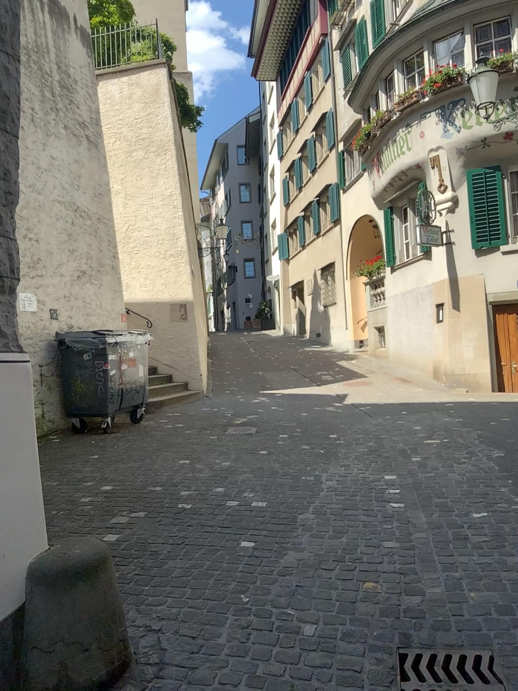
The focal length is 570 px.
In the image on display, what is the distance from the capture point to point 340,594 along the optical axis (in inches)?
109

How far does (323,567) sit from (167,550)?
0.92 m

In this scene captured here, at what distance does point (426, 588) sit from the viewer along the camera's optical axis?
9.14 ft

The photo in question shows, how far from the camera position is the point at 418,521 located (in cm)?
371

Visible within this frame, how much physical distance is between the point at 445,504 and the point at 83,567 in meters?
2.72

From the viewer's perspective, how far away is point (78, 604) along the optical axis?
6.79 feet

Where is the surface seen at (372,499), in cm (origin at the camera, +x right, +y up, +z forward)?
(82, -114, 421)

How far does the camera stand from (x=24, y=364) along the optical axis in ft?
7.04

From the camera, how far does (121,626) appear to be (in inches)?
85.5

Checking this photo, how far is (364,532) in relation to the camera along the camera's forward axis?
11.7ft

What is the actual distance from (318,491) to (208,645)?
224 centimetres

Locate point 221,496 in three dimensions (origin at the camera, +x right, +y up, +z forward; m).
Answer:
(-0.30, -1.17, 4.39)

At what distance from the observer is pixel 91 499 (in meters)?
4.34

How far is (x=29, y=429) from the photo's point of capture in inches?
85.7

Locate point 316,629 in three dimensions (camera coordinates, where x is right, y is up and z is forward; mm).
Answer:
(237, -1218, 2455)
